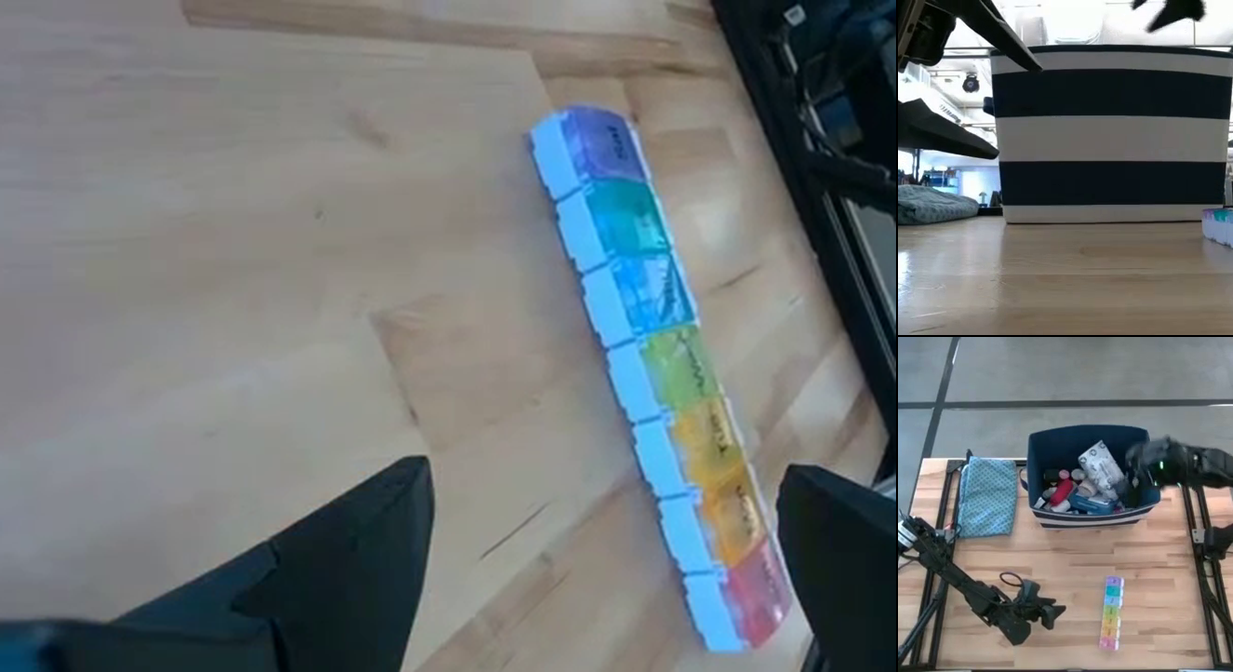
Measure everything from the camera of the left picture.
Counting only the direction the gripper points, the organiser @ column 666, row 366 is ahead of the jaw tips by 14.9 cm.
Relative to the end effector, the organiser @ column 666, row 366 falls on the right.
